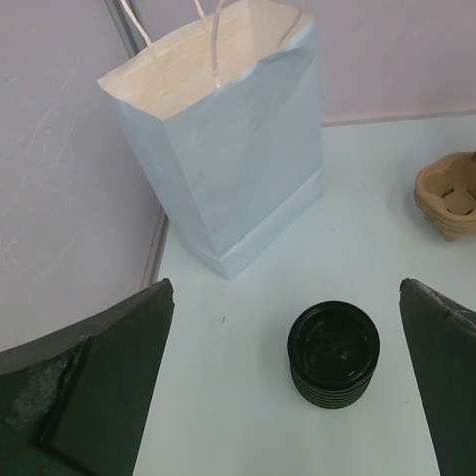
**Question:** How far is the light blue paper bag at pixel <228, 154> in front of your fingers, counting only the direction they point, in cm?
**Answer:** About 24.7 cm along the axis.

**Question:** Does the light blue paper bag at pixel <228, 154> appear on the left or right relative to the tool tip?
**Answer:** left

